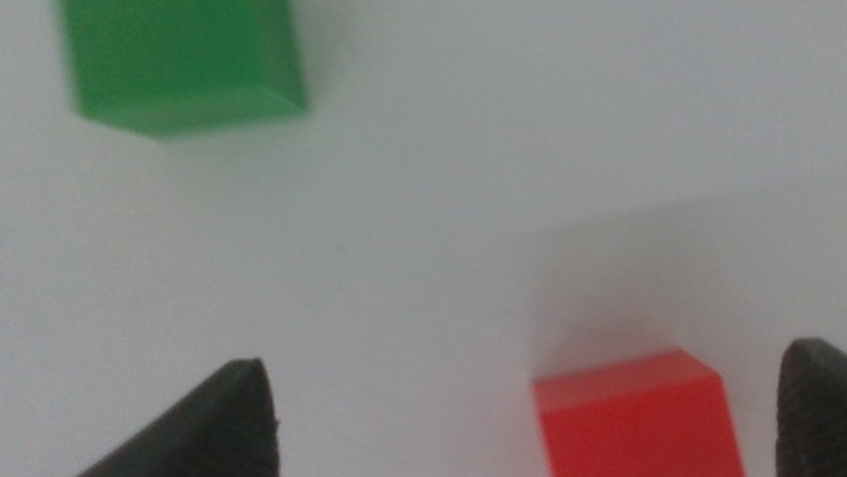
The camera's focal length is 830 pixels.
Question: Sorting the red cube near (643, 455) and the green cube near (176, 11) by pixel x in descending order, which comes first, the red cube near (643, 455) or the green cube near (176, 11)?
Answer: The red cube

Question: If a bug swapped left and right in a detector, which object would it wrongly call the right one, the red cube near (643, 455) or the green cube near (176, 11)?
Answer: The green cube

Question: If paint floods the photo upward from the bottom, does the green cube near (176, 11) stay clear of it longer than the red cube near (643, 455)?
Answer: Yes

